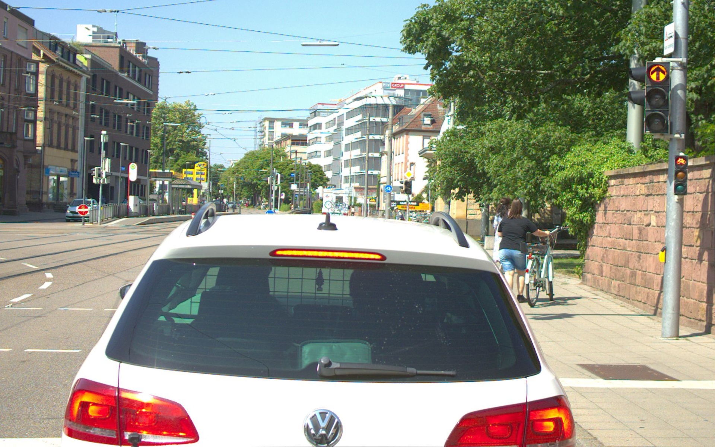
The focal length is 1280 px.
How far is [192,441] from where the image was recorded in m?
3.77

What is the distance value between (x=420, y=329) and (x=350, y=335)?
8.6 inches

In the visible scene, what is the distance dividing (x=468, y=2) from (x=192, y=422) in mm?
23127

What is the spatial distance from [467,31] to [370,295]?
22319 mm

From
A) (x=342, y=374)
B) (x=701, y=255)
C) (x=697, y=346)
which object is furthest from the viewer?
(x=701, y=255)

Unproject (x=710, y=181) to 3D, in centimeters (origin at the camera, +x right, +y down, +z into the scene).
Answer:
(444, -46, 1592)

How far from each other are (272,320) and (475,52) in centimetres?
2477

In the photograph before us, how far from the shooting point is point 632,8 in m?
26.8

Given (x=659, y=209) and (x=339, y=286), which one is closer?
(x=339, y=286)

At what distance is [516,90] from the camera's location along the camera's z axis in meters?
29.5

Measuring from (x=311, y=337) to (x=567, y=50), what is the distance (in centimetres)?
2323

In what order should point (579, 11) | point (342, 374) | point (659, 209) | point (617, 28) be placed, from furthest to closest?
point (617, 28), point (579, 11), point (659, 209), point (342, 374)

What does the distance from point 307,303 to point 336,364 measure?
0.20 meters

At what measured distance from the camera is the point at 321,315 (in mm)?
3778

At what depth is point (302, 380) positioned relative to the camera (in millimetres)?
3745

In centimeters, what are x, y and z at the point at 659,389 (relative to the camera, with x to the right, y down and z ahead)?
(249, 138, 1042)

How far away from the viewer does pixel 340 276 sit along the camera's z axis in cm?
393

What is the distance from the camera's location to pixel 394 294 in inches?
149

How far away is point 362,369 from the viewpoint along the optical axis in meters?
3.77

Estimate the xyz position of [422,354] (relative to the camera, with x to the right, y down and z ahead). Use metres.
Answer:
(0.20, 0.40, 3.81)

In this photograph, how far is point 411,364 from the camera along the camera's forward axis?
3790 millimetres

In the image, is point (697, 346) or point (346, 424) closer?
point (346, 424)

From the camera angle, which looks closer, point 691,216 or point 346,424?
point 346,424
